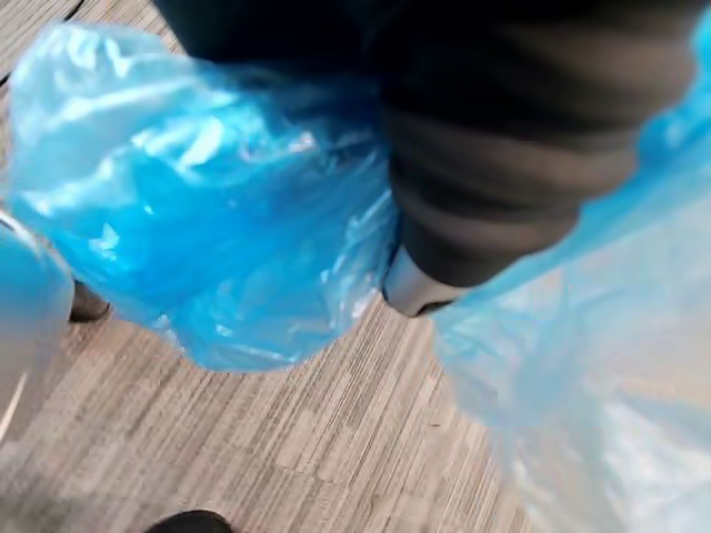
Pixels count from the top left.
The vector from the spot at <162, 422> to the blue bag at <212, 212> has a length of 22.6in.
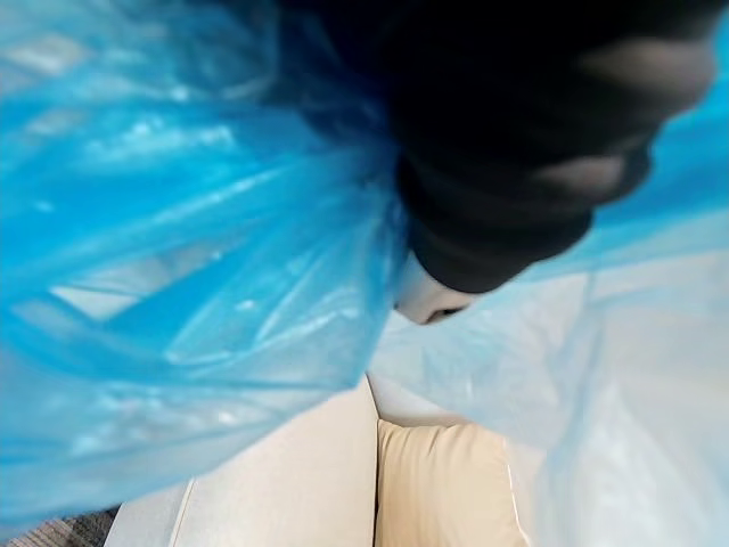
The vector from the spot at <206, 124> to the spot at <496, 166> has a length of 2.7in.
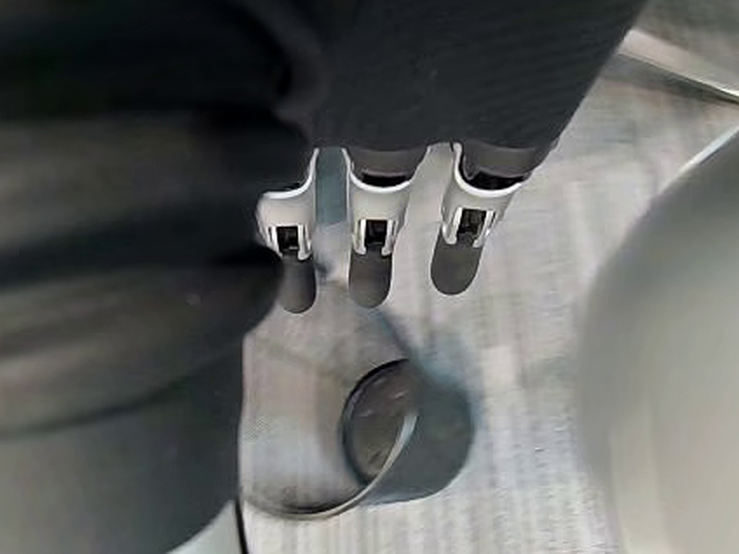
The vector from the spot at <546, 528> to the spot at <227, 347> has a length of 23.7in.
